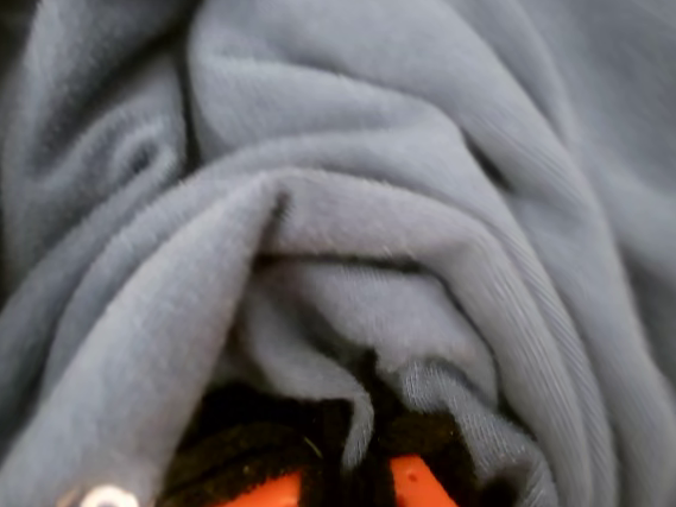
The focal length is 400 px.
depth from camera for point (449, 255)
0.083 meters
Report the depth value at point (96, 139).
0.087 meters
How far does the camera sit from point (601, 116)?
0.095 meters
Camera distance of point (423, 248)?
0.083 meters
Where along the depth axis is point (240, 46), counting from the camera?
0.091 meters
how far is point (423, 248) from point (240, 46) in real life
0.062 meters
